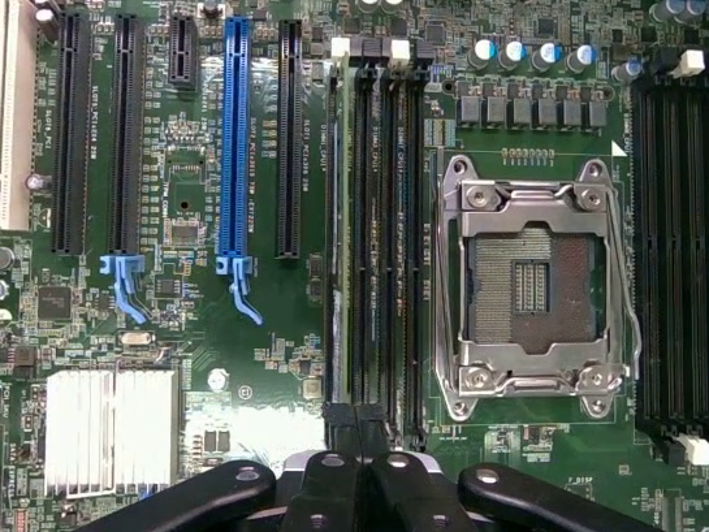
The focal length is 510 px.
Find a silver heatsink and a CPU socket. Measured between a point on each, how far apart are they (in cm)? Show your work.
Silver heatsink: at (113, 428), depth ≈ 18.2 cm
CPU socket: at (534, 289), depth ≈ 20.1 cm
Difference across the image ≈ 16.5 cm
Depth difference = 20.1 − 18.2 = 1.9 cm
Distance = √(difference across the image² + depth difference²) = √(16.5² + 1.9²) = 16.6 cm
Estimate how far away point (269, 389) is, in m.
0.195
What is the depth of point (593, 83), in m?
0.209
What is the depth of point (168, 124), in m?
0.198
